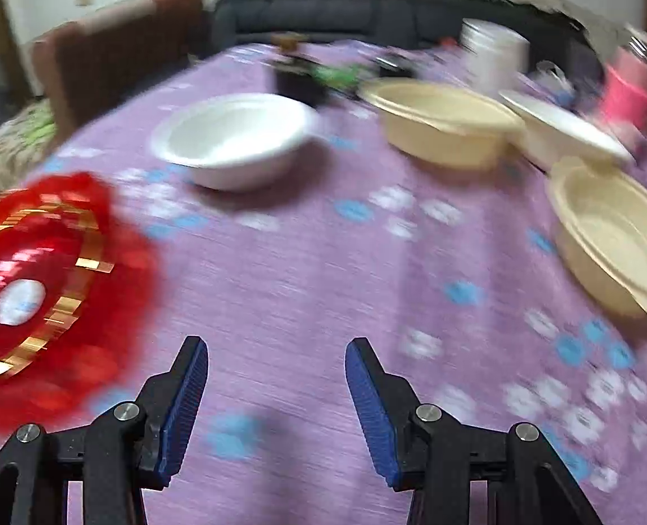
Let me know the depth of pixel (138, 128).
36.3cm.
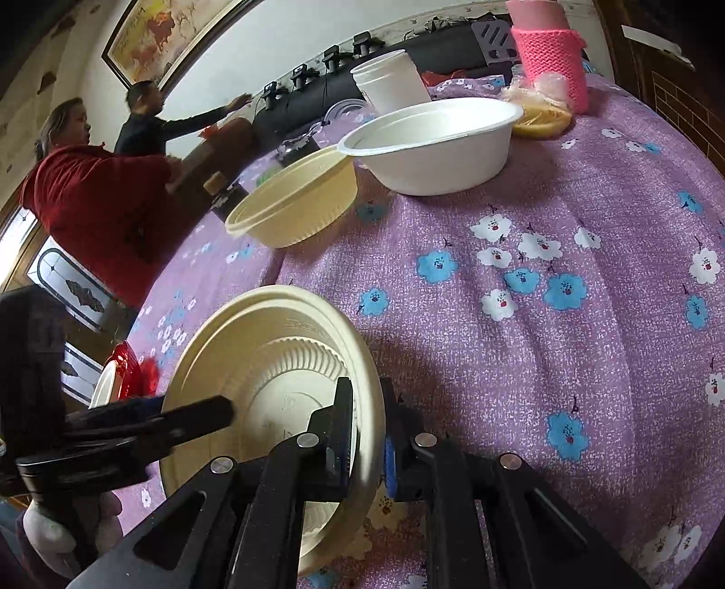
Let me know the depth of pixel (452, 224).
17.4cm.
